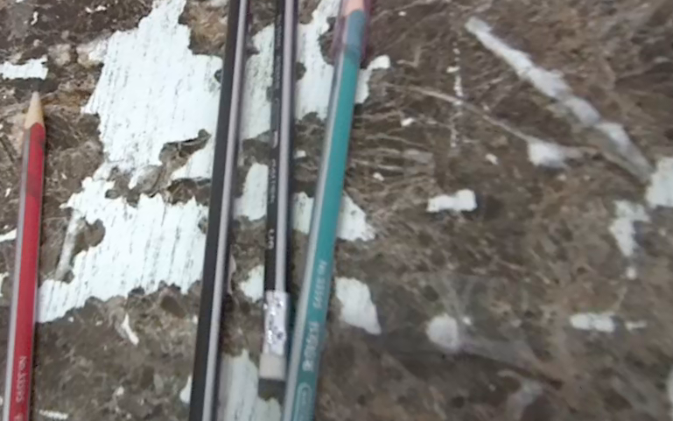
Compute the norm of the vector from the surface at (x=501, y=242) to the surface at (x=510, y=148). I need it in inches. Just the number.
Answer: 1
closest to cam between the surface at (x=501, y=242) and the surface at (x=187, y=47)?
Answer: surface at (x=501, y=242)
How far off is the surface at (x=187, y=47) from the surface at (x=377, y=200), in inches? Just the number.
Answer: 3
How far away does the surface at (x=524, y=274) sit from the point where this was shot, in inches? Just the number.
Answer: 6
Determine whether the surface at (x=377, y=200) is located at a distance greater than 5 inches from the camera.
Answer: yes
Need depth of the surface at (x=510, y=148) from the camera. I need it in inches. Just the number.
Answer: 6
